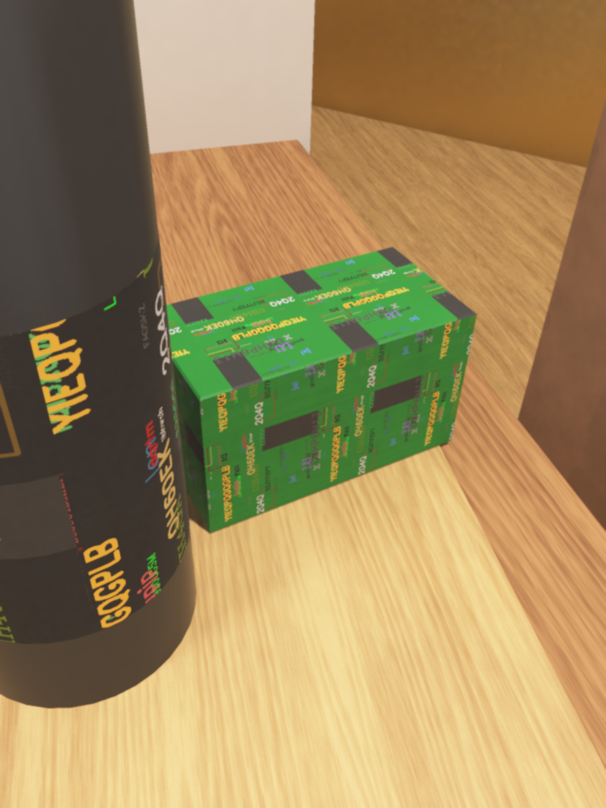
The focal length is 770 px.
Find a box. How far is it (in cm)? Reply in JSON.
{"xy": [313, 380], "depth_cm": 30.1}
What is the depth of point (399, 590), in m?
0.31
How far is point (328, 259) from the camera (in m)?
0.51
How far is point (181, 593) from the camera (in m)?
0.27
